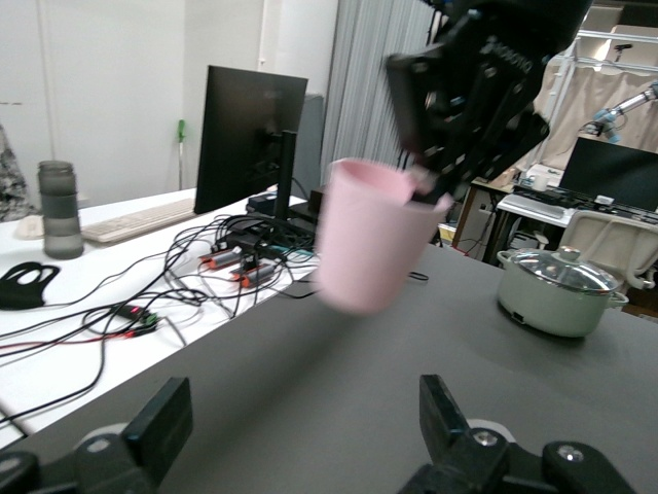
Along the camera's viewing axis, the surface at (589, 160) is 2372 mm out.
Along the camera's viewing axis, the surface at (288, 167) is 1079 mm out.
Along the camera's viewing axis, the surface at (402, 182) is 300 mm out.
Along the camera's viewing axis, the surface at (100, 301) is 786 mm out.
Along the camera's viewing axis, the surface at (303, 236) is 1154 mm out.
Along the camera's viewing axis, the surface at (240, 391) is 630 mm out.
